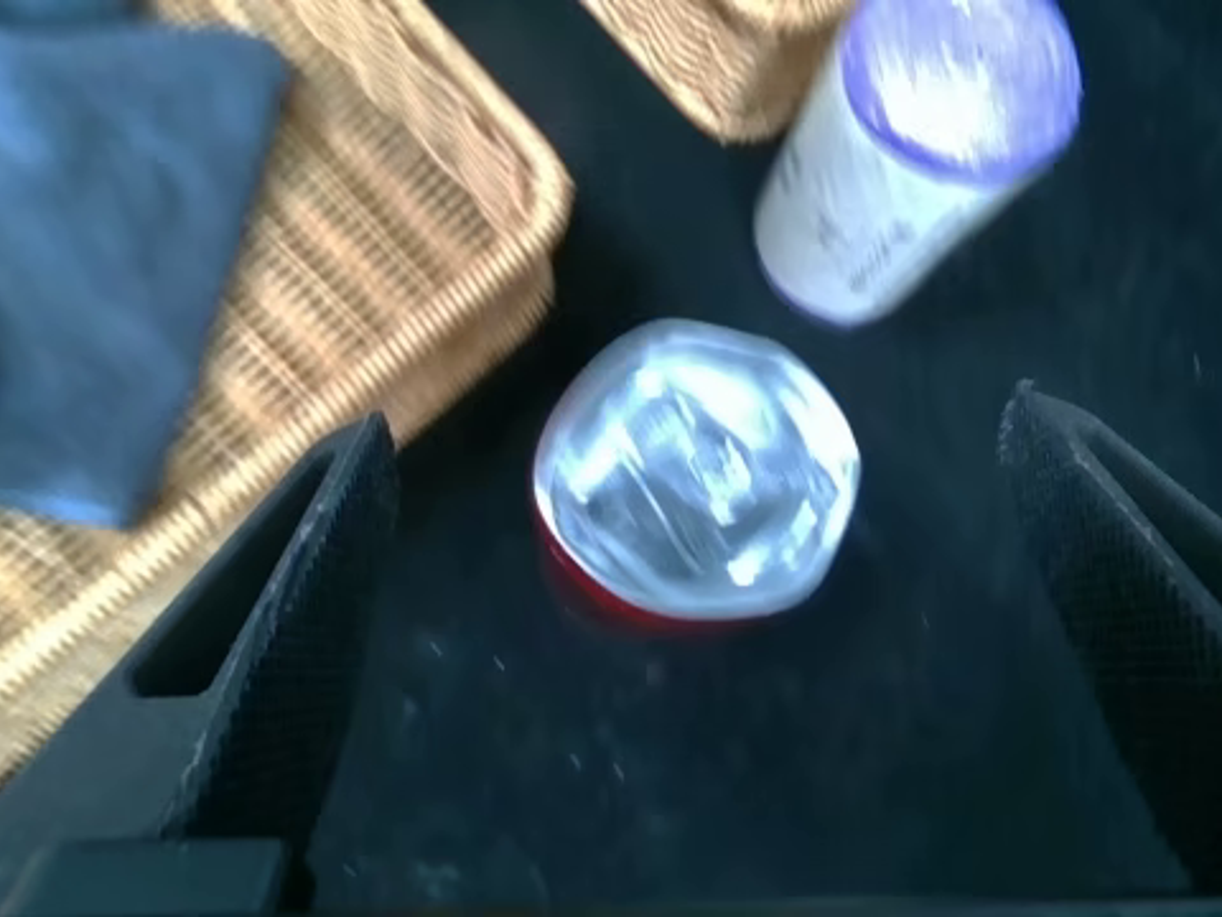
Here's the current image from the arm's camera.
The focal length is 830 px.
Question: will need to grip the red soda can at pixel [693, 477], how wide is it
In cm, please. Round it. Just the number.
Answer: 6

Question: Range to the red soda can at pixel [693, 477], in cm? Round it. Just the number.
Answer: 14

